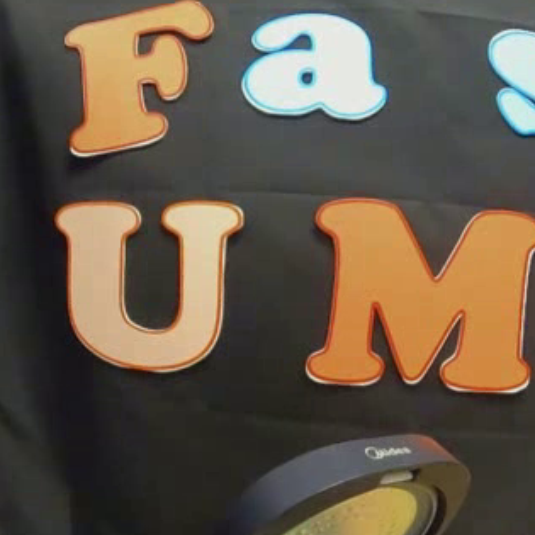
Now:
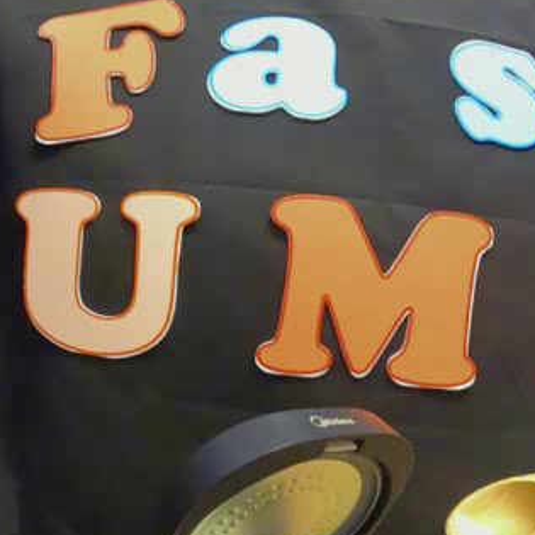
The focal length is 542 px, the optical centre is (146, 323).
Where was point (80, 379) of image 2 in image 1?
[131, 393]
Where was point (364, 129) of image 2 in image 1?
[405, 128]
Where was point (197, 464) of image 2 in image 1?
[254, 497]
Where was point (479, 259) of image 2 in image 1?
[530, 257]
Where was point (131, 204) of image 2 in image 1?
[172, 215]
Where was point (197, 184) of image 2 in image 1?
[239, 191]
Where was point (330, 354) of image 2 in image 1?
[382, 361]
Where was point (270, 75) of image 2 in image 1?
[306, 75]
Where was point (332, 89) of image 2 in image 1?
[370, 86]
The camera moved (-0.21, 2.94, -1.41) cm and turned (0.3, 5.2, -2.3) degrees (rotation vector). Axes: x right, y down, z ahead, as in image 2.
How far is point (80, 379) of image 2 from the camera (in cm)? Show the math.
Match in image 1: (131, 393)
Lens distortion: too large to triangulate
Depth by eye ≈ 92.4 cm
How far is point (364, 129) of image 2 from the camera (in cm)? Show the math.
Match in image 1: (405, 128)
Lens distortion: too large to triangulate
Depth by eye ≈ 77.9 cm
